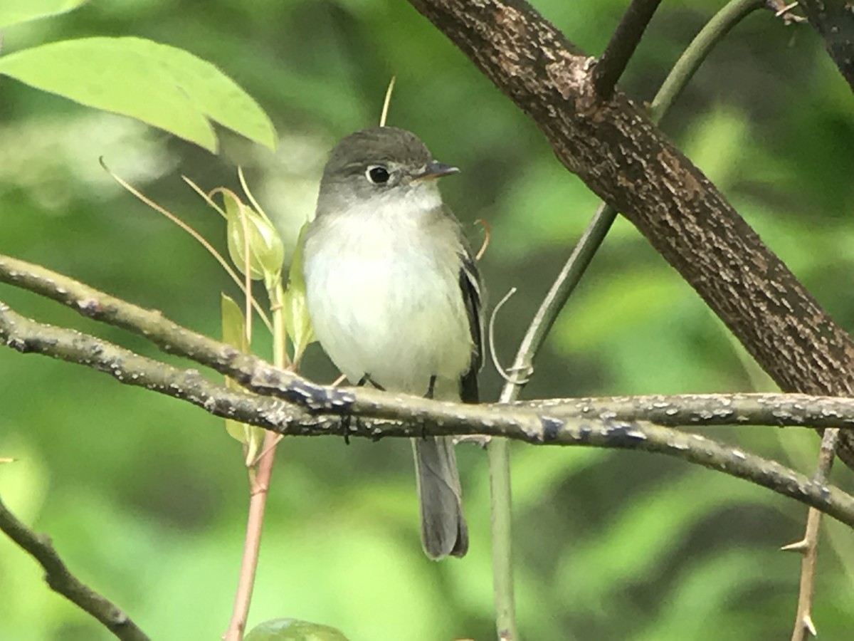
In real life, the green leaf at pixel (x=240, y=343) is about forty-seven millimetres long.
The distance from the camera to the green leaf at pixel (x=240, y=343) is four hundred forty-eight millimetres.
